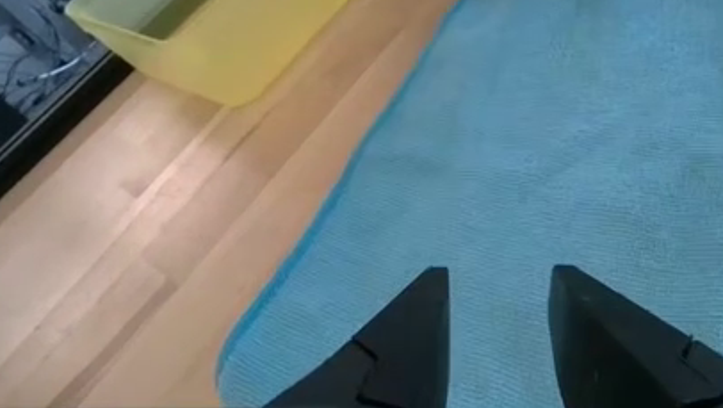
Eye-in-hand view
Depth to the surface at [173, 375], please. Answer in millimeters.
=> About 293 millimeters.
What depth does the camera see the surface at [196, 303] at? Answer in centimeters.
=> About 32 centimeters.
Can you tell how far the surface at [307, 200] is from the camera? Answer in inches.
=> About 13 inches.
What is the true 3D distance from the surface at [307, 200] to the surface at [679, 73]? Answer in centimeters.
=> About 20 centimeters.
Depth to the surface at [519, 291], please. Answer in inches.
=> About 9 inches.
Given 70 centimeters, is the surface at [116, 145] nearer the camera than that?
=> Yes.
